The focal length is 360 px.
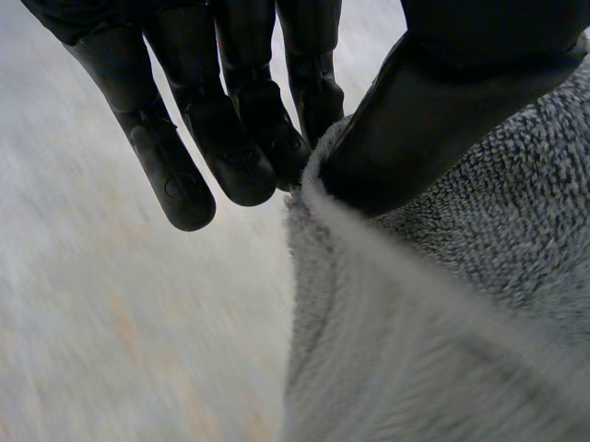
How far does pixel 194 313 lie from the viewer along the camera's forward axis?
485 millimetres

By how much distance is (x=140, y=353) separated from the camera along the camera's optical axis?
0.455m

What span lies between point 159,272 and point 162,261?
0.017 metres

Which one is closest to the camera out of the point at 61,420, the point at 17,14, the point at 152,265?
the point at 61,420

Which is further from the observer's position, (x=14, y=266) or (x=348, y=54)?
(x=348, y=54)

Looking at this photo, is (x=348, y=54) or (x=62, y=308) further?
(x=348, y=54)

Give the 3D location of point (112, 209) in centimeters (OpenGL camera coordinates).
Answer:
(-27.4, 2.2, -53.6)

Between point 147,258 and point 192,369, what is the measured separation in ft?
0.548

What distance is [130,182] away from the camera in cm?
55.9

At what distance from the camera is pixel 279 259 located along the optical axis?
0.539m

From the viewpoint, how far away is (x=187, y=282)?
503 millimetres

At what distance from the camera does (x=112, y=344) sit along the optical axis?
1.493 feet

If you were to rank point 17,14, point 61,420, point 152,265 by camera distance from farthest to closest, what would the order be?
point 17,14, point 152,265, point 61,420

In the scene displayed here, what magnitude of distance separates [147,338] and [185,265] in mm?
107

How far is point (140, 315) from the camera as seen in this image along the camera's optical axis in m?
0.475

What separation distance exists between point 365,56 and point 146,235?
0.586m

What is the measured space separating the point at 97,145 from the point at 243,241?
0.955 ft

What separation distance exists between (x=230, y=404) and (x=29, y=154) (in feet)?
1.593

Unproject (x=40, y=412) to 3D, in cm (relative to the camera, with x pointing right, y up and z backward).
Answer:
(-29.5, -21.9, -41.4)

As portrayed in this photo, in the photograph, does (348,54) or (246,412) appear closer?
(246,412)

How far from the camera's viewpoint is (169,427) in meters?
0.422

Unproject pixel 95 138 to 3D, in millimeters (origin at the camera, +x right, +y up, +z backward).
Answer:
(-327, 140, -587)

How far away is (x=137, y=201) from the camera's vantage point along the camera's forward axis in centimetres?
54.7
